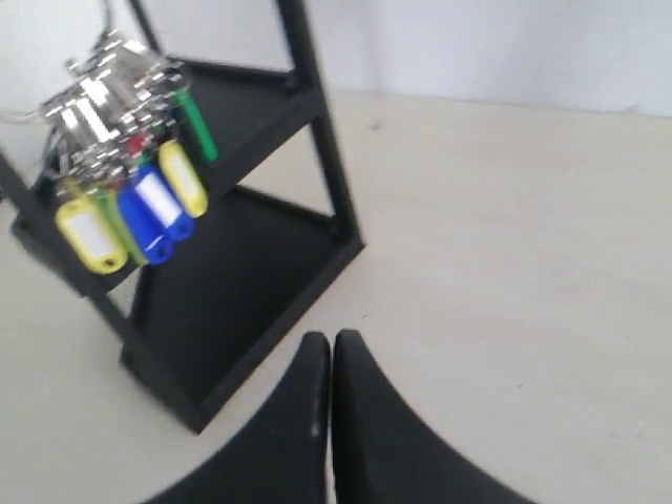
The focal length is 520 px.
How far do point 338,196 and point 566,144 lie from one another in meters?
0.271

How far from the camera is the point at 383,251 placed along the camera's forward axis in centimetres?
51.4

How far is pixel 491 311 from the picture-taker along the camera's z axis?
1.405 ft

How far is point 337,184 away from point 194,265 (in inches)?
8.20

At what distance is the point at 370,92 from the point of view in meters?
0.764

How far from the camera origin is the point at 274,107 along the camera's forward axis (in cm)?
38.9

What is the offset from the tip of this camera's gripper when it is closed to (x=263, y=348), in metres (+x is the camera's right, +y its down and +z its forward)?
(-0.062, 0.072, 0.332)

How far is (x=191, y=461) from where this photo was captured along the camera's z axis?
0.403m

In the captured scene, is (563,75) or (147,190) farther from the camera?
(563,75)

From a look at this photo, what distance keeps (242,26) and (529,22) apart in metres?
0.443

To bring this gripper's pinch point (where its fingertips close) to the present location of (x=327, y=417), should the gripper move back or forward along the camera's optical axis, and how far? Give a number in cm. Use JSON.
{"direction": "back", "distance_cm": 3.0}

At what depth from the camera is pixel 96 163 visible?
27.3 cm

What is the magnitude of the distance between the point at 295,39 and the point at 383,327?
0.796 feet

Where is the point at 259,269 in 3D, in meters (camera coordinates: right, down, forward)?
(-0.078, 0.042, 0.536)

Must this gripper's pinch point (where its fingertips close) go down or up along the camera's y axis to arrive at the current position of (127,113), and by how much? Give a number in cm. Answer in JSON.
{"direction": "up", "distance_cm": 9.2}

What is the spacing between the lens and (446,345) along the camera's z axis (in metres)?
0.415

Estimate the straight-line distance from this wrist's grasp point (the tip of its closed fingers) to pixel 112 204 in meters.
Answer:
0.214

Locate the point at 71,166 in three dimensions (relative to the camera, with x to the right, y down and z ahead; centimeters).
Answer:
(-13.9, -3.3, 27.6)

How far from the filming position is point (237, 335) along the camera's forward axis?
1.565 ft

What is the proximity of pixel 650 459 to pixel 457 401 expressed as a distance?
0.121m

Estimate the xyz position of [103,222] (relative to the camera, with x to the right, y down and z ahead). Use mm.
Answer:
(-129, -4, 291)

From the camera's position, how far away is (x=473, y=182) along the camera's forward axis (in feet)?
1.833

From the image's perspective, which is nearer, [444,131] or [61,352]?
[61,352]

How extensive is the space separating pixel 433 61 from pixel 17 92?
0.631m

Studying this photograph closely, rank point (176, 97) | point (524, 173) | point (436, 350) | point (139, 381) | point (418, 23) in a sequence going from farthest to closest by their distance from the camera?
point (418, 23) → point (524, 173) → point (139, 381) → point (436, 350) → point (176, 97)

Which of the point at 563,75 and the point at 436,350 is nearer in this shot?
the point at 436,350

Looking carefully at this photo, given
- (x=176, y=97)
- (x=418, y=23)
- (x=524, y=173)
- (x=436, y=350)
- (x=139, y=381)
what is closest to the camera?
(x=176, y=97)
